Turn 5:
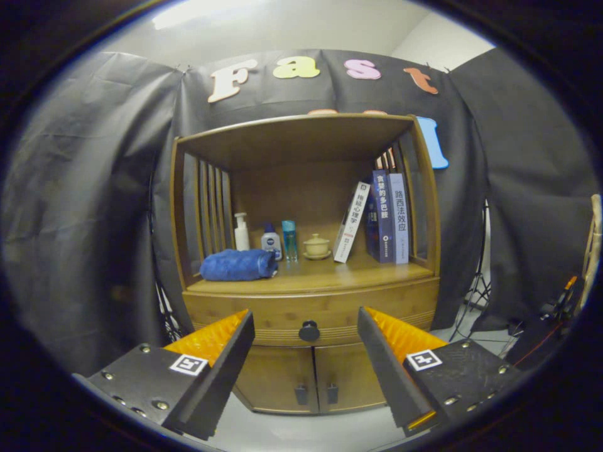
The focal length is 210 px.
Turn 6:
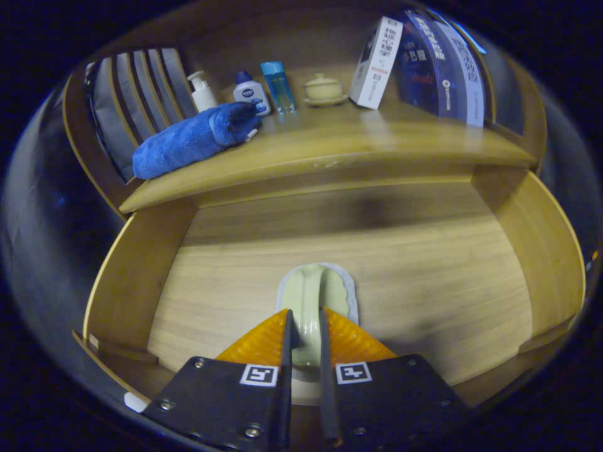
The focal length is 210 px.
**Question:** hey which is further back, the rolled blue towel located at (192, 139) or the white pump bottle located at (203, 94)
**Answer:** the white pump bottle

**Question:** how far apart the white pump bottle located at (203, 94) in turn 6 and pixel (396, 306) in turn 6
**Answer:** approx. 508 millimetres

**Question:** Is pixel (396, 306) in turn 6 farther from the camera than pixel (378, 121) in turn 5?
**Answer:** no

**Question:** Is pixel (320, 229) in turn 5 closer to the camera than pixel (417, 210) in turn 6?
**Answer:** no

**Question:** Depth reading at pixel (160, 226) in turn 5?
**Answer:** approx. 699 millimetres

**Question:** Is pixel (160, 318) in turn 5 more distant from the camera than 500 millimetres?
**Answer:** yes

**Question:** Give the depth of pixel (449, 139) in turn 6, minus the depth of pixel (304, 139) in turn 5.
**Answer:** -332 millimetres

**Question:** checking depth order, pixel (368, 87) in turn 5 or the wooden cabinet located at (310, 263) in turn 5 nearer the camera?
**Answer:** the wooden cabinet located at (310, 263) in turn 5

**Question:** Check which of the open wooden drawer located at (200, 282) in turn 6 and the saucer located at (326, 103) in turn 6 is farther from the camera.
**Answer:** the saucer

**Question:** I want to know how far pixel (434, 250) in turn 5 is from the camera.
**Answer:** approx. 353 millimetres

